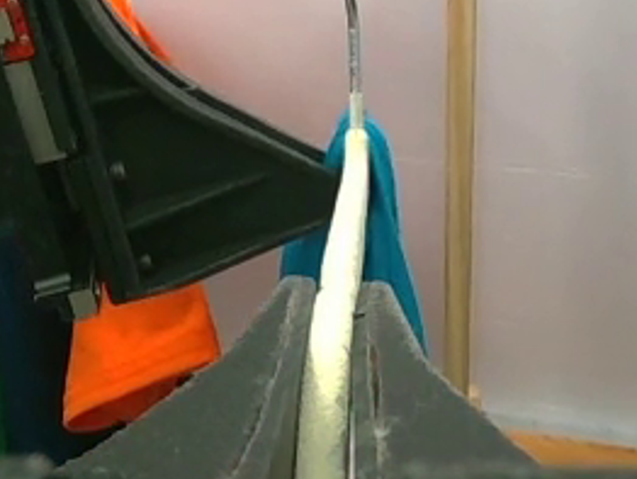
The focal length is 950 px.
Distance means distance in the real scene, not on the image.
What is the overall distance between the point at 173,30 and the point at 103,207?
584 mm

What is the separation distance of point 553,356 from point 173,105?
2.075 ft

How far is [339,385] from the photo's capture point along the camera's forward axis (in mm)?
109

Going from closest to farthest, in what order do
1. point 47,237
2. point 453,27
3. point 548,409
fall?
1. point 47,237
2. point 453,27
3. point 548,409

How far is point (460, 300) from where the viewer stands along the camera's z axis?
630 mm

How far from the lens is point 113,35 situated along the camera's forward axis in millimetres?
264

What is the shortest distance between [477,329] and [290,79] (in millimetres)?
279

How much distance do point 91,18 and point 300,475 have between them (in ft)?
0.623

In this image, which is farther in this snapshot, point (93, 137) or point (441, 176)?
point (441, 176)

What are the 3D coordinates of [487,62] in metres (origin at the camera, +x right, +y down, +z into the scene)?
(0.136, -0.143, 0.746)

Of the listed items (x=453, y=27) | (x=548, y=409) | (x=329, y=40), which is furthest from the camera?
(x=548, y=409)

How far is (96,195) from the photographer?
27.3 centimetres

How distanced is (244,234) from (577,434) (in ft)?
2.074

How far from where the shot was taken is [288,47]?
79.8 centimetres

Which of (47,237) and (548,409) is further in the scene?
(548,409)

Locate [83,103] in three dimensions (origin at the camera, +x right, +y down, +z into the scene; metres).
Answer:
(-0.065, -0.038, 0.266)

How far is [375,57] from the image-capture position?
77.6 centimetres

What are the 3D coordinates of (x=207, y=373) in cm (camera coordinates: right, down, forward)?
(-1.2, 1.4, 10.6)

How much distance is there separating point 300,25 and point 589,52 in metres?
0.239

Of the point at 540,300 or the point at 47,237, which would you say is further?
the point at 540,300

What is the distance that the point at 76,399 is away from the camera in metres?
0.452

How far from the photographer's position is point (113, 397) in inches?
17.20

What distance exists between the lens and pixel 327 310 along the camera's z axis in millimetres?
129
